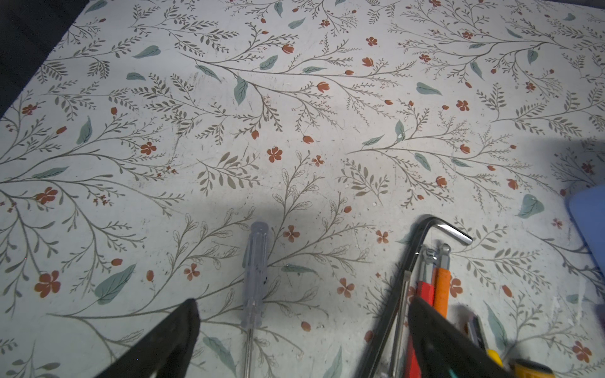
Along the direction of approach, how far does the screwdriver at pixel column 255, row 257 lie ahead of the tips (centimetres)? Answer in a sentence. The forward offset of the screwdriver at pixel column 255, row 257 from the gripper's fingertips along the tool axis is 6.8 centimetres.
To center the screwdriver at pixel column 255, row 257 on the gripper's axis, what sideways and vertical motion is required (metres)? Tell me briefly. Move 0.036 metres to the left and 0.034 metres down.
